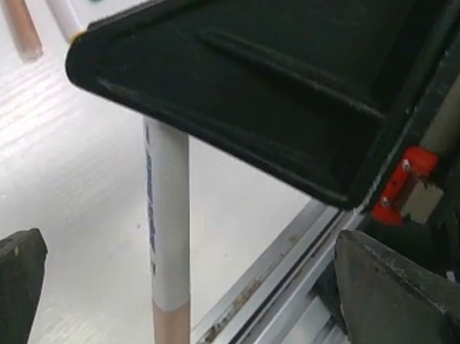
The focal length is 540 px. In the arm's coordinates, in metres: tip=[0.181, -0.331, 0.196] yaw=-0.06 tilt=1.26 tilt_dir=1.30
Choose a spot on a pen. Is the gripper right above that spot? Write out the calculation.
Pen: at (29, 43)
Where the gripper would land: (170, 245)
Offset right in the picture ≈ -0.011 m
Offset up in the picture ≈ 0.154 m
Picture right, in the arm's axes = (cos(yaw), sin(yaw)) = (cos(-0.06), sin(-0.06)) = (0.998, -0.060)
Picture up, in the arm's axes = (-sin(yaw), cos(yaw)) = (0.060, 0.998)
Move = offset right * picture right + offset up * picture up = -0.011 * (0.998, -0.060) + 0.154 * (0.060, 0.998) = (-0.002, 0.154) m
New position = tip + move = (0.181, -0.331) + (-0.002, 0.154) = (0.179, -0.177) m
Length of the move = sqrt((-0.002)^2 + 0.154^2) = 0.154 m
Lined up (within 0.02 m)? 0.154 >= 0.02, so no
